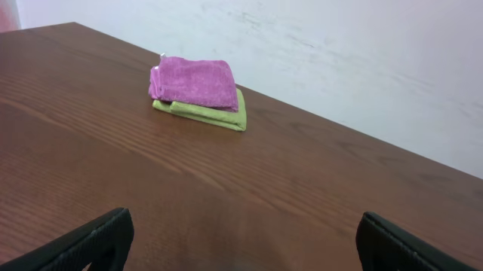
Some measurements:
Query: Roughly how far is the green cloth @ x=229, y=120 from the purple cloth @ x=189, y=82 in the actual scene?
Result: approximately 0.101 m
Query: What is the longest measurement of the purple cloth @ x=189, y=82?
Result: approximately 0.155 m
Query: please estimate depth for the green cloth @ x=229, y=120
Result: approximately 0.438 m
